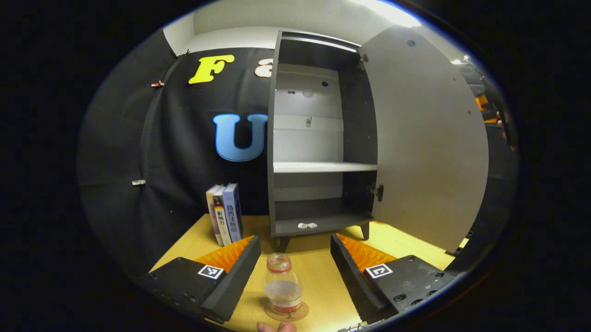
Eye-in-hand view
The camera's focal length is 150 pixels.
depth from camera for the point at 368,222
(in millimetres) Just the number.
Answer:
466
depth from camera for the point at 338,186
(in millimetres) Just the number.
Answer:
701
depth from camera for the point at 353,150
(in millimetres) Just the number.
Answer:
617
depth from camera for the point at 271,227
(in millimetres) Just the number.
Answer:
392
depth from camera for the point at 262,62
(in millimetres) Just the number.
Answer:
783
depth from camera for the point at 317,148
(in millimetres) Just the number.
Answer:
680
